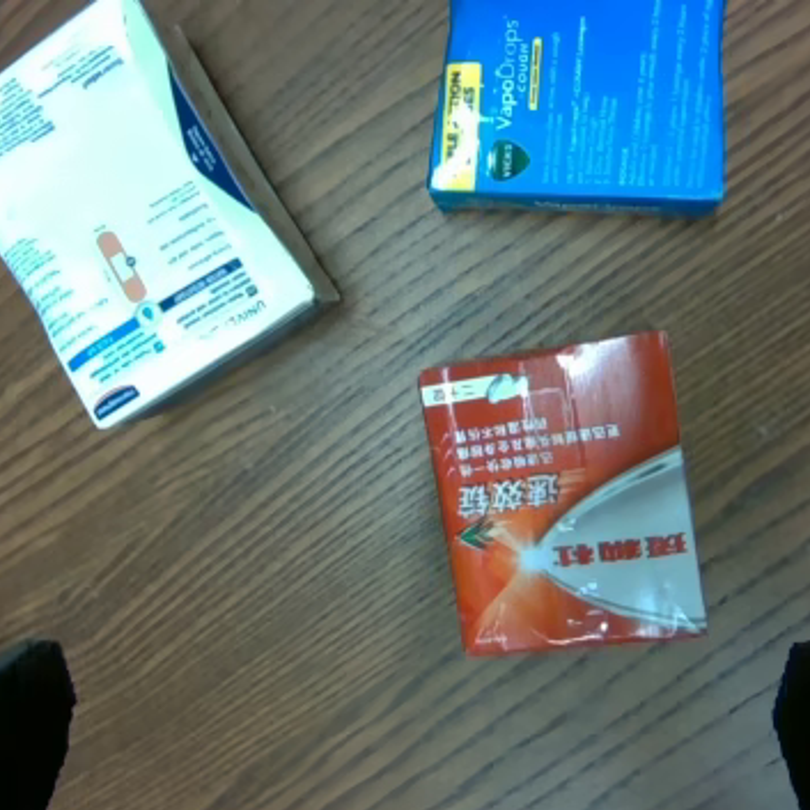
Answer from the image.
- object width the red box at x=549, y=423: 6.9 centimetres.
